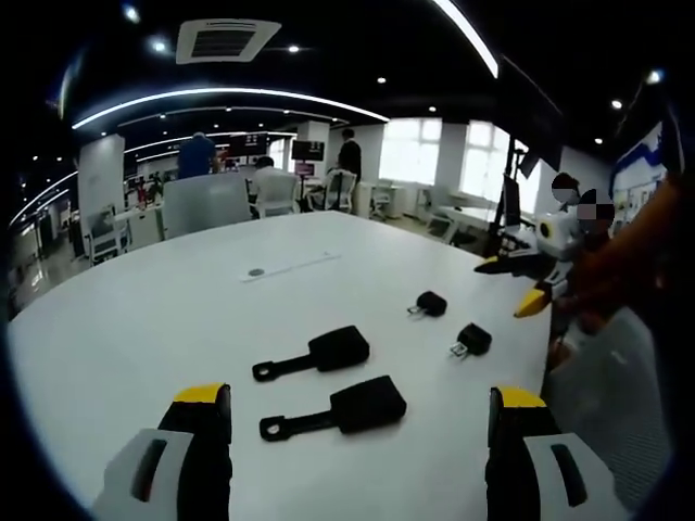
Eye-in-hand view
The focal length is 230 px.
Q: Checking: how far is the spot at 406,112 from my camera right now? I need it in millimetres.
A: 4180
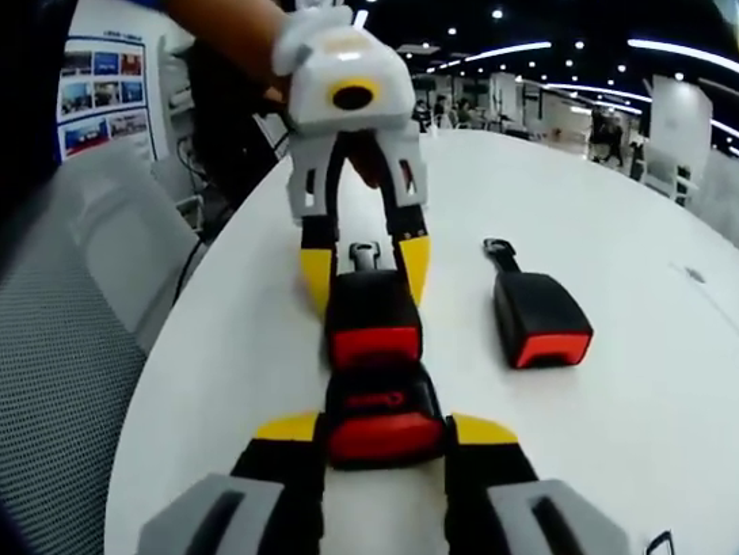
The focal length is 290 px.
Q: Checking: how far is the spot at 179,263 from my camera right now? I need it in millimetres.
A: 281
